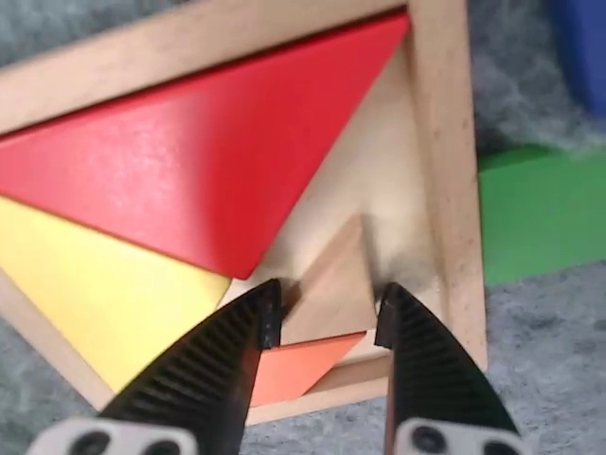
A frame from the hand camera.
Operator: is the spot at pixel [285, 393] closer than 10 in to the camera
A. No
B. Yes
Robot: B
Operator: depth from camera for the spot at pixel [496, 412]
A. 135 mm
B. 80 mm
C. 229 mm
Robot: B
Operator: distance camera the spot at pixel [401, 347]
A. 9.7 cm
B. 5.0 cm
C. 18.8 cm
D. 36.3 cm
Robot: A
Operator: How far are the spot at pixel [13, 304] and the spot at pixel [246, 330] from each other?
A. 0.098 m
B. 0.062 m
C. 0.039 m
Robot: B
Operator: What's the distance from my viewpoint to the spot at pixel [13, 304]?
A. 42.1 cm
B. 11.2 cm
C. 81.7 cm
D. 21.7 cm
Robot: B
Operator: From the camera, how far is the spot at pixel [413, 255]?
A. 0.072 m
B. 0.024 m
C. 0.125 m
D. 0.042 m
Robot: C
